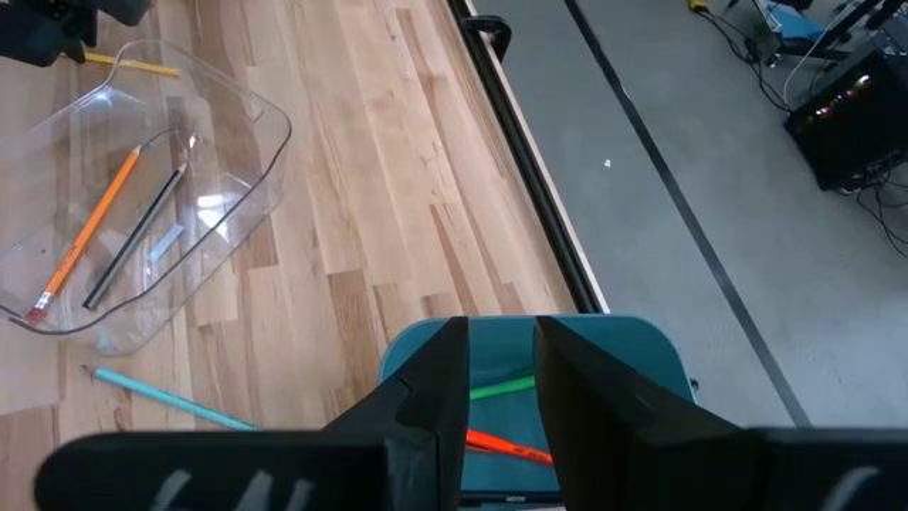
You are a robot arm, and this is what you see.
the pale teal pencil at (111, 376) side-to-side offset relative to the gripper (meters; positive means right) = -0.304
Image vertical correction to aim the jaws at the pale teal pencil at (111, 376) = down
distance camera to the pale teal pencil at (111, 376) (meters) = 0.380
